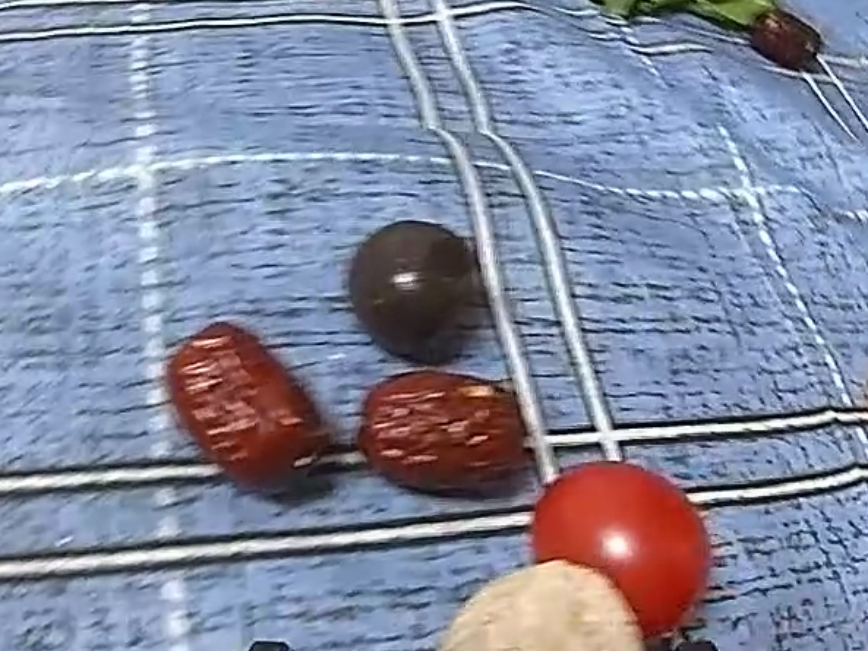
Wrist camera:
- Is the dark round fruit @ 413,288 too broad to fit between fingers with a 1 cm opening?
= Yes
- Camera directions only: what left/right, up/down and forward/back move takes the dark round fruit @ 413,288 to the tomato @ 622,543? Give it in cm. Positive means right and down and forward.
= (+3.5, +4.4, -2.8)
